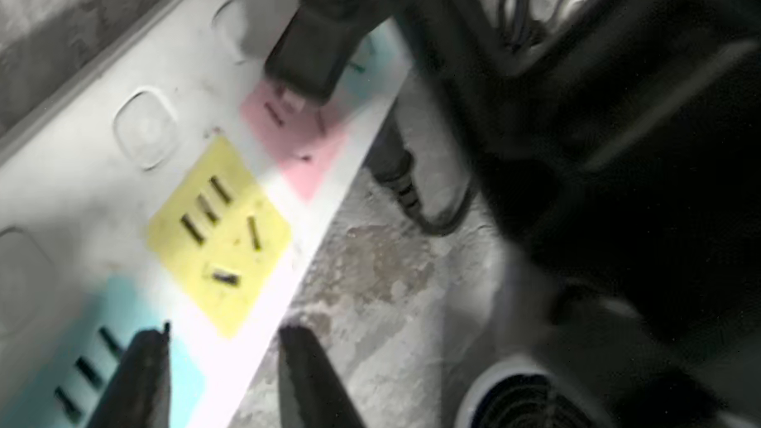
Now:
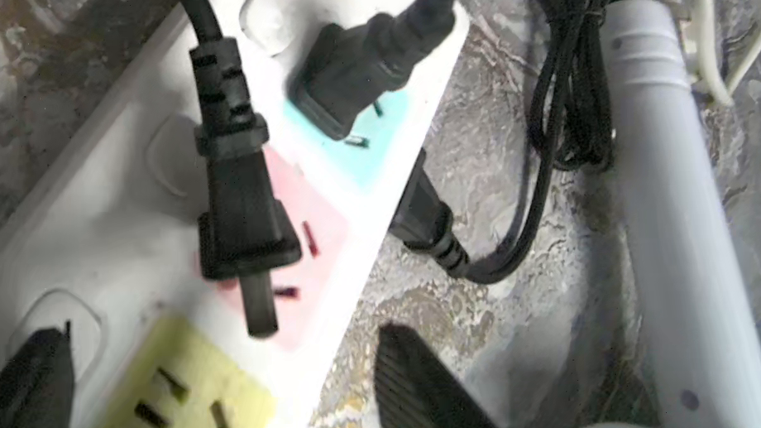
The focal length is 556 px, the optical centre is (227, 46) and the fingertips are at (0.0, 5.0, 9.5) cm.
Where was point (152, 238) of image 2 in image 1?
[216, 80]
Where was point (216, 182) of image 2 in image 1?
[281, 30]
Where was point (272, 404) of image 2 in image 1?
[289, 233]
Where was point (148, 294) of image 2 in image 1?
[210, 119]
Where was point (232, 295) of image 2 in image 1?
[267, 140]
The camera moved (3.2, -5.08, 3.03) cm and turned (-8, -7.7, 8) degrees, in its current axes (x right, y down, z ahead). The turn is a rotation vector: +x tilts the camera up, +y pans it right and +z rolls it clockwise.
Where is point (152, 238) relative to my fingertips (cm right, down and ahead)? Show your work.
In image 1: (216, 80)
Lens distortion: small
Corrected for the turn = (216, 80) rotated by (8, 7.7, -8) degrees = (290, -2)
Disparity in y = -2 - 238 = -240 px
Pixels from centre = -2 - 46 = -48 px
Depth = (focal length * move down - pixels from centre * move ahead) / disparity = (556 * (-5.08) - (-48) * 3.03) / (-240) = (-2824.48 - (-145.44)) / (-240) = -2679.04 / (-240) = 11.2 cm
Right of the camera: about -1.5 cm
Down from the camera: about 3.6 cm
From the fingertips = (right, down, depth) - fingertips = (-1.5, 3.6, 11.2) - (0.0, 5.0, 9.5) = (-1.5, -1.4, 1.7) cm
Between the fingers? no
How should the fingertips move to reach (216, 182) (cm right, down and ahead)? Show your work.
In image 1: (281, 30)
Lens distortion: small
Corrected for the turn = (281, 30) rotated by (8, 7.7, -8) degrees = (351, -63)
Disparity in y = -63 - 182 = -245 px
Pixels from centre = -63 - 46 = -109 px
Depth = (focal length * move down - pixels from centre * move ahead) / disparity = (556 * (-5.08) - (-109) * 3.03) / (-245) = (-2824.48 - (-330.27)) / (-245) = -2494.21 / (-245) = 10.2 cm
Right of the camera: about -0.2 cm
Down from the camera: about 2.3 cm
From the fingertips = (right, down, depth) - fingertips = (-0.2, 2.3, 10.2) - (0.0, 5.0, 9.5) = (-0.2, -2.7, 0.7) cm
Between the fingers? no
